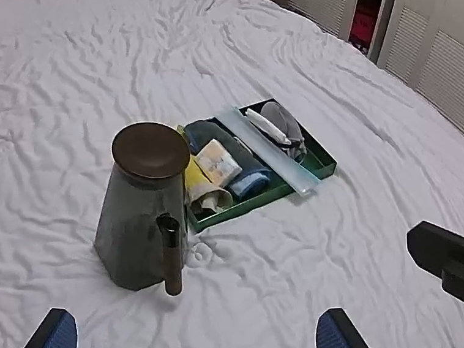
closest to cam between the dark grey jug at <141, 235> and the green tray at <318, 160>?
The dark grey jug
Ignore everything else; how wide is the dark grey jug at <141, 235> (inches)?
4.1 inches
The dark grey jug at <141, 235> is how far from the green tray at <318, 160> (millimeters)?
374 millimeters
